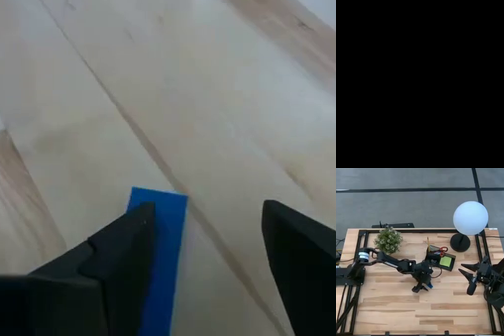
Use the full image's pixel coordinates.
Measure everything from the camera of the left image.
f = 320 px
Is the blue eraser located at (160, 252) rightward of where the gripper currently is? no
